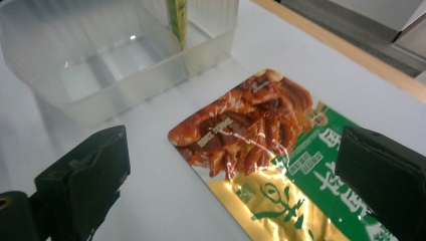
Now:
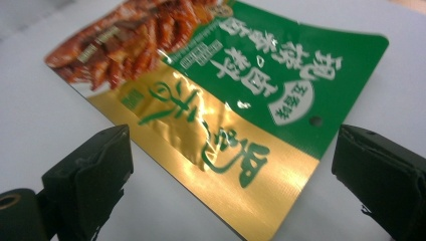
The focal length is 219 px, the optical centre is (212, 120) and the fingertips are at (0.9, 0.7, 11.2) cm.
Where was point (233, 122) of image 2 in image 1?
[334, 236]
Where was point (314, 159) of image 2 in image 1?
out of view
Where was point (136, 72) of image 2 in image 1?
[249, 168]
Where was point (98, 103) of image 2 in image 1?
[216, 190]
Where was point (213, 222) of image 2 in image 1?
out of view
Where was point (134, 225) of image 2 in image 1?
out of view
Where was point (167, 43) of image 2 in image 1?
[275, 145]
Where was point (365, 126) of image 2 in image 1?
out of view
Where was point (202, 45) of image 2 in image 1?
[305, 154]
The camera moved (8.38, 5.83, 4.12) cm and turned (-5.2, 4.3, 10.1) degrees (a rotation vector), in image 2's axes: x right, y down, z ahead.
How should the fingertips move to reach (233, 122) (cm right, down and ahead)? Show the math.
Same point in image 1: (334, 236)
Lens distortion: small
With the camera's turn undone = (334, 236) rotated by (5.2, -4.3, -10.1) degrees = (324, 188)
Disparity in x = 324 - 233 = 91 px
Pixels from centre = 324 - 212 = 112 px
Depth = (focal length · move right - pixels from centre · move ahead) / disparity = (219 · 8.38 - 112 · 4.12) / 91 = (1835.22 - 461.44) / 91 = 1373.78 / 91 = 15.1 cm
Right of the camera = (x - centre x) · depth / focal length = (233 - 212) · 15.1 / 219 = 1.4 cm
Down from the camera = (y - centre y) · depth / focal length = (122 - 120) · 15.1 / 219 = 0.1 cm
Offset = (right, down, depth) - fingertips = (1.4, 0.1, 15.1) - (0.9, 0.7, 11.2) = (0.5, -0.6, 3.9) cm
Would the fingertips close on that exact spot? no
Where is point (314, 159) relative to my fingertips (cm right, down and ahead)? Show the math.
Same point in image 1: out of view, so can't triangulate
Depth by eye ≈ 12.7 cm
Right of the camera = (x - centre x) · depth / focal length = (314 - 212) · 12.7 / 219 = 5.9 cm
Down from the camera = (y - centre y) · depth / focal length = (159 - 120) · 12.7 / 219 = 2.3 cm
Offset = (right, down, depth) - fingertips = (5.9, 2.3, 12.7) - (0.9, 0.7, 11.2) = (5.0, 1.6, 1.5) cm
Would the fingertips close on that exact spot? no
